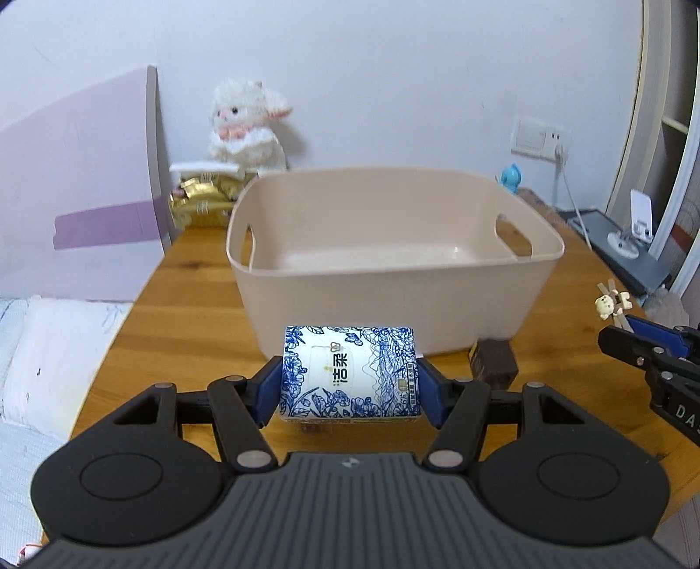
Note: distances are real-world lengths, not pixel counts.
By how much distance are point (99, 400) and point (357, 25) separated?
708mm

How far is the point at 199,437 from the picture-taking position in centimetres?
22.7

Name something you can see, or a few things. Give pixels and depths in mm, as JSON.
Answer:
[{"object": "beige bin", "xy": [394, 301], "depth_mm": 234}, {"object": "wooden tabletop", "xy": [197, 279], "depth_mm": 389}, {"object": "blue figurine", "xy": [510, 177], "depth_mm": 612}, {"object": "white plush toy", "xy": [247, 126], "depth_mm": 506}, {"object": "dark brown little box", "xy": [492, 361], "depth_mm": 261}, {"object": "gold packet", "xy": [201, 196], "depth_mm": 473}]

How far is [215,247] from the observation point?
45.0cm

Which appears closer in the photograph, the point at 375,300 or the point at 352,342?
the point at 352,342

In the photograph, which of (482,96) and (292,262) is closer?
(292,262)

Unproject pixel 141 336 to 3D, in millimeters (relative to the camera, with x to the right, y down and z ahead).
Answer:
(-231, 58, 308)

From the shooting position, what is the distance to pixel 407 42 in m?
0.505

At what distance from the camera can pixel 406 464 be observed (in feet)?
0.192

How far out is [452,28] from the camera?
480 mm

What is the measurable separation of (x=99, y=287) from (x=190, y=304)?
565mm

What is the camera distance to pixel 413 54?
521 millimetres

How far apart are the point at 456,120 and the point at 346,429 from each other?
2.081 feet

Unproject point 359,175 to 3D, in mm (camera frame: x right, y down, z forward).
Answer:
(12, -130, 376)

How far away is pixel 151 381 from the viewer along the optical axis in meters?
0.265

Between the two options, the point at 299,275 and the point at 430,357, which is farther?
the point at 430,357

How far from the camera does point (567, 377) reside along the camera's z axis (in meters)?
0.278

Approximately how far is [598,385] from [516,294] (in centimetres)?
16.1
